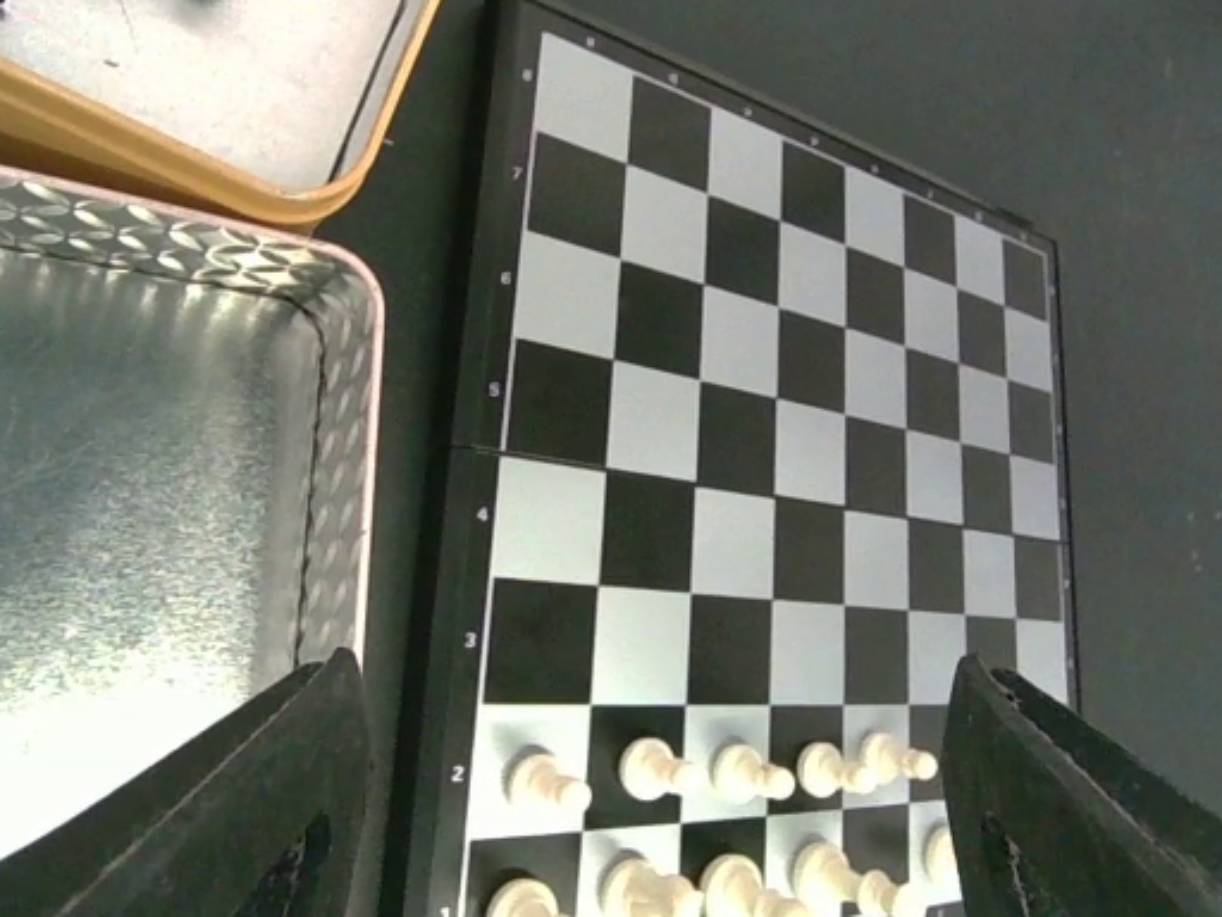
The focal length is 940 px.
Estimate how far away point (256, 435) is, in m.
0.226
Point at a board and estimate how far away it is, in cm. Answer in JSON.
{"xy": [755, 481], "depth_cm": 29.6}
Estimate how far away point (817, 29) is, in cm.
37.5
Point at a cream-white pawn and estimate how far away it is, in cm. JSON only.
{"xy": [738, 901], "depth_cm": 25.4}
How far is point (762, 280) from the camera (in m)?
0.313
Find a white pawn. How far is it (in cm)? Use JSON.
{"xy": [655, 774], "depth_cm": 25.0}
